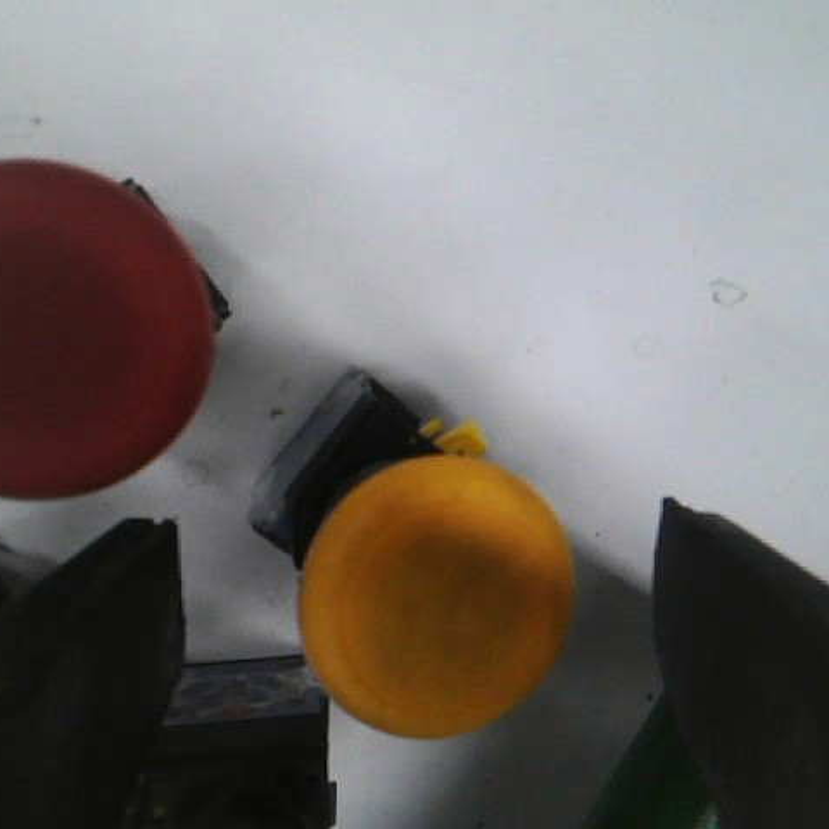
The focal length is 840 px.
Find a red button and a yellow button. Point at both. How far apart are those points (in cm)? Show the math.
Red button: pixel (38, 311), depth ≈ 9.5 cm
Yellow button: pixel (437, 588), depth ≈ 11.2 cm
Difference across the image ≈ 5.7 cm
Depth difference = 11.2 - 9.5 = 1.7 cm
Total distance = √(difference across the image² + depth difference²) = √(5.7² + 1.7²) = 5.9 cm
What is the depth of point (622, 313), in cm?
19.4
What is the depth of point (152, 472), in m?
0.173
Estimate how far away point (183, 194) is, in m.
0.168
